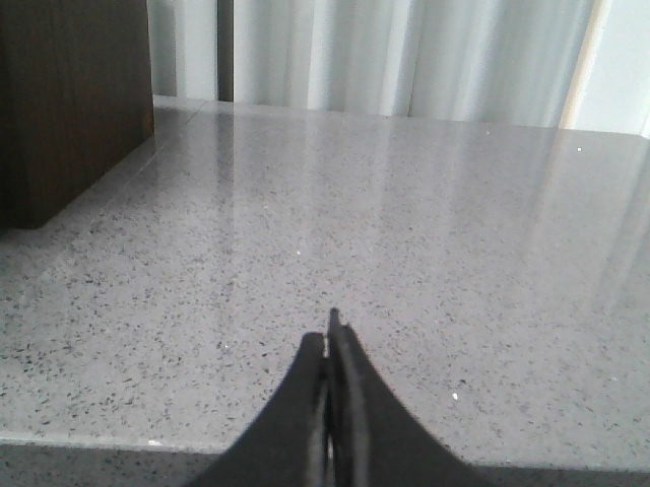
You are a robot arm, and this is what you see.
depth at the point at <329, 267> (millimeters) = 329
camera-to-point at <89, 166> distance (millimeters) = 407
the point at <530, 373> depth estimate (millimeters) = 251
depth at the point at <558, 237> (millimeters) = 405
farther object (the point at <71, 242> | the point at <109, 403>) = point at <71, 242>
